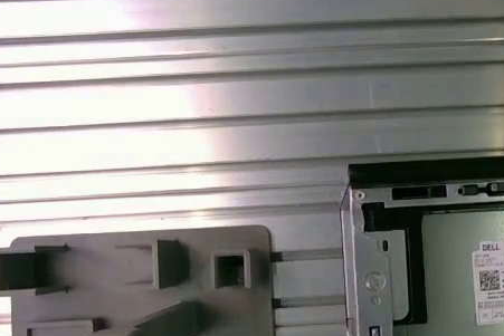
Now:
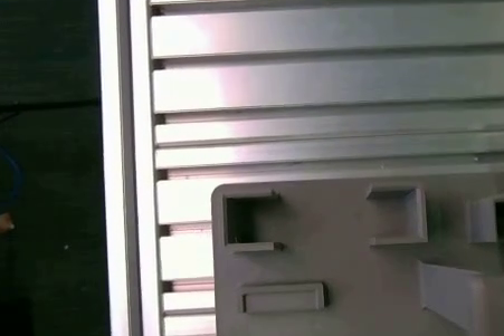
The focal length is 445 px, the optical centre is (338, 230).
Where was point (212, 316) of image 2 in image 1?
out of view
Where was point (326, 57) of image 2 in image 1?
[110, 128]
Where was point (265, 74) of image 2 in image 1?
[58, 143]
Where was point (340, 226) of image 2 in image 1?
[114, 271]
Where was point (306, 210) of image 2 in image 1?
[87, 258]
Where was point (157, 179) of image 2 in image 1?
out of view
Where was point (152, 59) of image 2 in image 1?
out of view
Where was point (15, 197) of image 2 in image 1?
out of view
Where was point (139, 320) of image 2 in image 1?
out of view
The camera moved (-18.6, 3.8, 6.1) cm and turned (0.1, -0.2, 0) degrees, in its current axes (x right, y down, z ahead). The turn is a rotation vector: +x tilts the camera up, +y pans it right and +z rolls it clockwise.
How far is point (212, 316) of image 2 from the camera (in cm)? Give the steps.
Same point in image 1: out of view, so can't triangulate
Depth ≈ 30.9 cm
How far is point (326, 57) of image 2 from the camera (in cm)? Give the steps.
Same point in image 1: (110, 128)
Lens distortion: small
With the camera's turn undone = (110, 128) rotated by (-0.1, 0.2, 0) degrees = (112, 129)
Shift in x = 112 − 326 = -214 px
Pixels from centre = 112 − 338 = -226 px
Depth = (focal length × move right − pixels from centre × move ahead) / shift = (445 × (-18.6) − (-226) × 6.1) / (-214) = (-8277 − (-1378.6)) / (-214) = -6898.4 / (-214) = 32.2 cm
